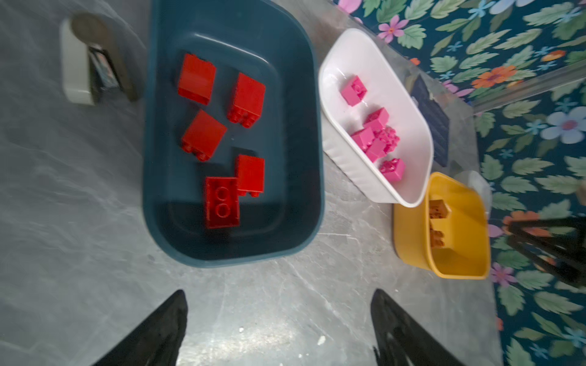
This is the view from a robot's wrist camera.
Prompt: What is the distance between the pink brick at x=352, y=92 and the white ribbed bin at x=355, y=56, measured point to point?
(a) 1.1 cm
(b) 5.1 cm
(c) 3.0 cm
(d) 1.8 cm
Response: b

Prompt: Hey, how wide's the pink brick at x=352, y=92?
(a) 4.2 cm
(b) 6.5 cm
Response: a

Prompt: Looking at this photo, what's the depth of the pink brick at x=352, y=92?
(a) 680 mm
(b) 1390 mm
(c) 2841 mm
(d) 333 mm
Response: d

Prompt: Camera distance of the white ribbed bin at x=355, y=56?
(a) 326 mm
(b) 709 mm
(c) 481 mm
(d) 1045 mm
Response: a

